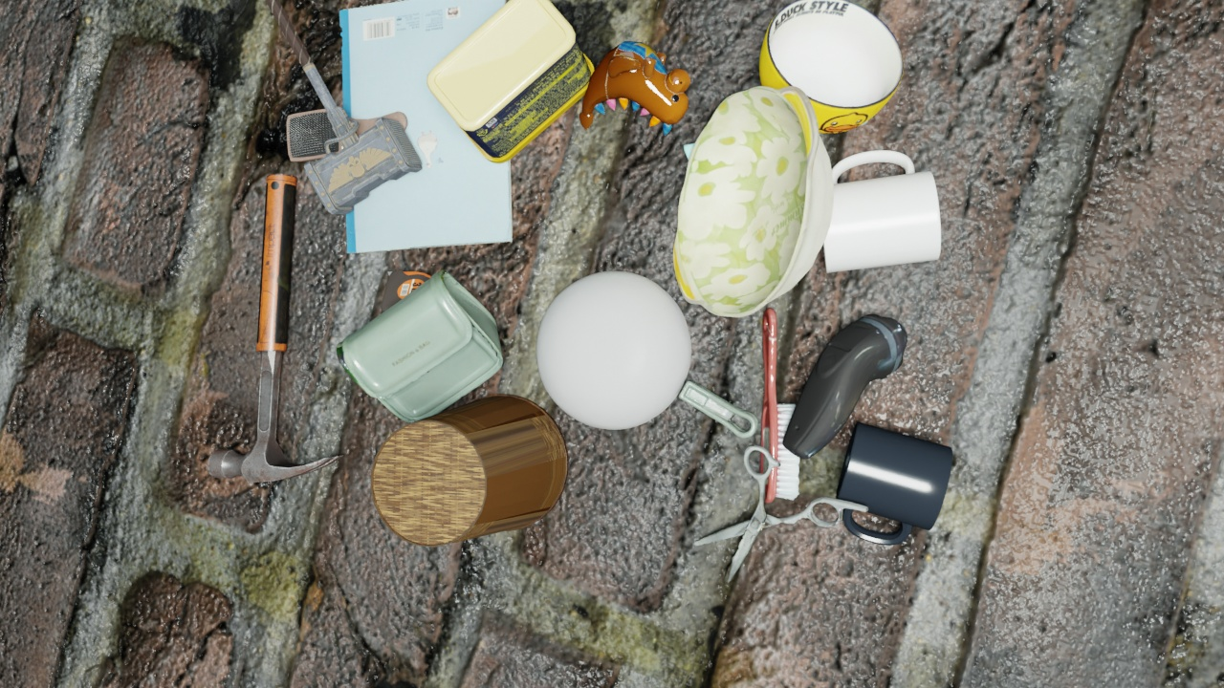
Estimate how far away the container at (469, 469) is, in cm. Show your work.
Edges: (372, 469), (567, 469)
Physical size parallel to the image plane ≈ 17.2 cm
Apparent size = 567 − 372 = 195 px
Focal length ≈ 880 px
Depth = focal length × physical size / apparent size = 880 × 17.2 / 195 = 77.6 cm
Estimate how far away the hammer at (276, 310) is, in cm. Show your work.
Edges: (294, 176), (232, 478)
Physical size parallel to the image plane ≈ 31.5 cm
Apparent size = √((294 − 232)² + (478 − 176)²) = 308 px
Depth = focal length × physical size / apparent size = 880 × 31.5 / 308 = 90.0 cm
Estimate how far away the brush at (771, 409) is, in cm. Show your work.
Edges: (774, 308), (782, 498)
Physical size parallel to the image plane ≈ 16.8 cm
Apparent size = √((782 − 774)² + (498 − 308)²) = 190 px
Depth = focal length × physical size / apparent size = 880 × 16.8 / 190 = 77.8 cm
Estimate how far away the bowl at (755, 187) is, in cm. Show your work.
Edges: (769, 87), (742, 316)
Physical size parallel to the image plane ≈ 19.4 cm
Apparent size = √((769 − 742)² + (316 − 87)²) = 231 px
Depth = focal length × physical size / apparent size = 880 × 19.4 / 231 = 73.9 cm
